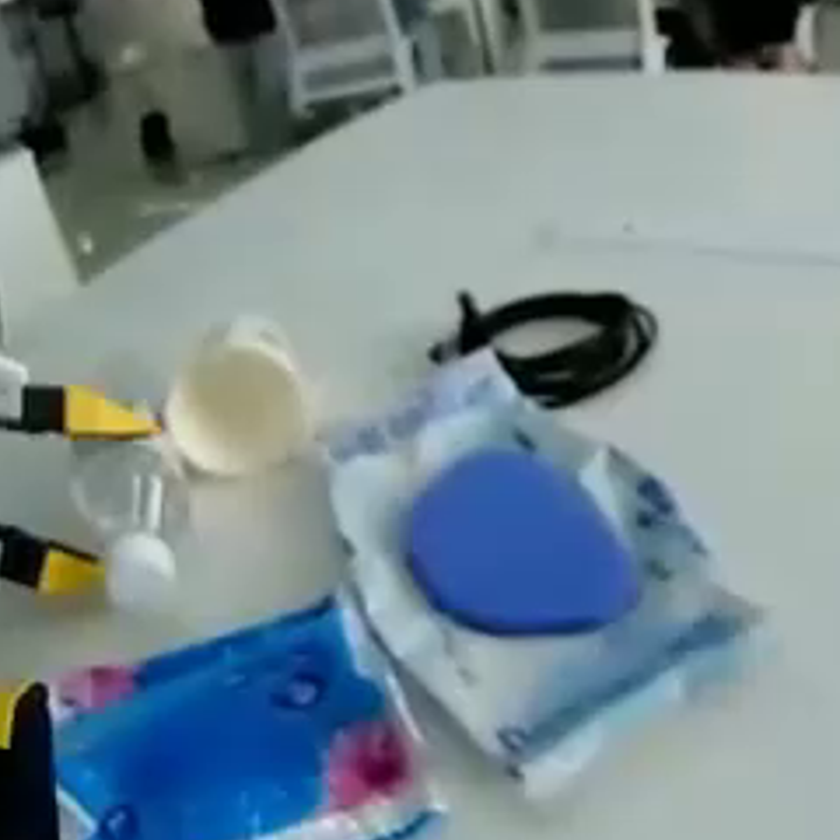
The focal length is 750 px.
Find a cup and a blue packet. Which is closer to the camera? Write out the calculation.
Cup: pixel (236, 411), depth ≈ 36.6 cm
Blue packet: pixel (250, 754), depth ≈ 22.0 cm
Depths: 22.0 < 36.6
Closer to the camera: blue packet
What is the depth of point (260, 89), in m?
3.452
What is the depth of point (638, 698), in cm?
20.2
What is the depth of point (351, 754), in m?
0.219
